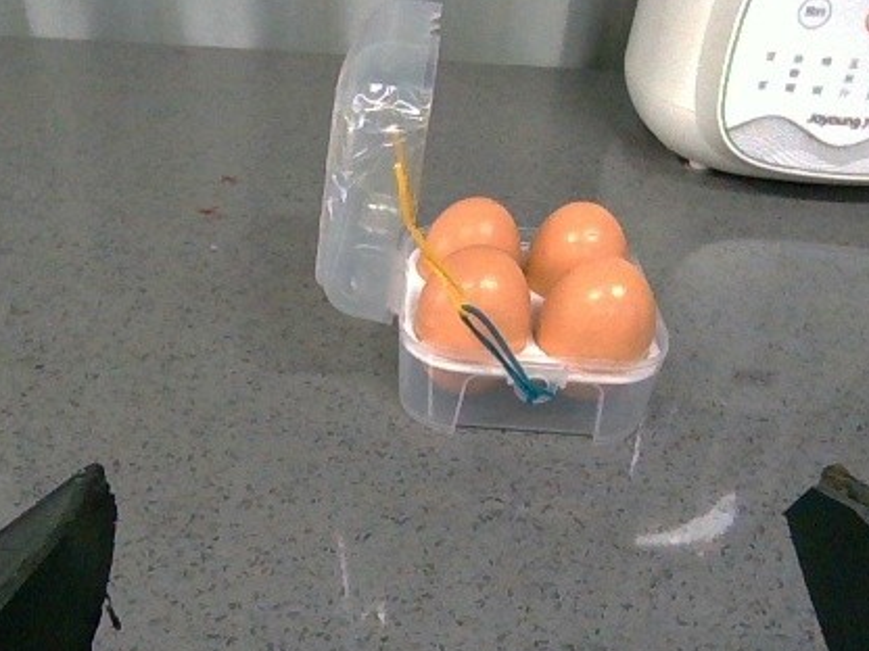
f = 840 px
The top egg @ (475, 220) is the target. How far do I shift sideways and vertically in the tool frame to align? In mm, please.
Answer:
Go 30 mm to the right and 63 mm down.
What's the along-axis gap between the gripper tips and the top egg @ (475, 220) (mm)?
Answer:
Around 233 mm forward.
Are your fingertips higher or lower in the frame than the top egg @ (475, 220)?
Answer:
In the frame, the fingertips appear lower than the top egg @ (475, 220).
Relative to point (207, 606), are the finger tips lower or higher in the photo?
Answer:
The finger tips are higher in the photo.
